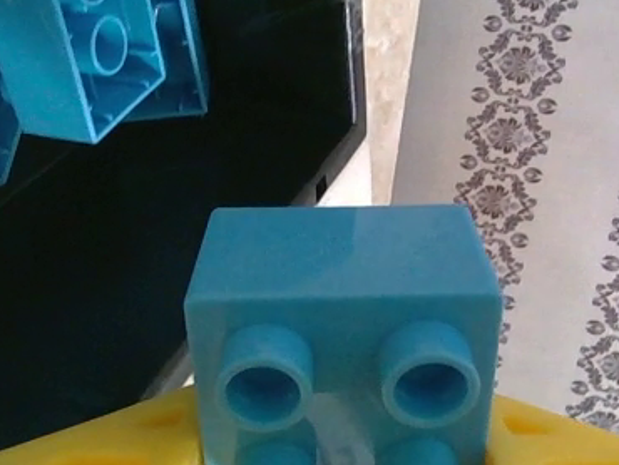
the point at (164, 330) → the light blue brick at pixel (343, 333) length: 4 inches
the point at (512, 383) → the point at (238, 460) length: 23 inches
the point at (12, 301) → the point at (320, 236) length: 4 inches
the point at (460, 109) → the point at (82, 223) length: 17 inches
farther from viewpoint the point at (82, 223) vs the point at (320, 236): the point at (82, 223)
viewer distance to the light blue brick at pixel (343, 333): 3 inches
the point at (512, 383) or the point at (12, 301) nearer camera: the point at (12, 301)
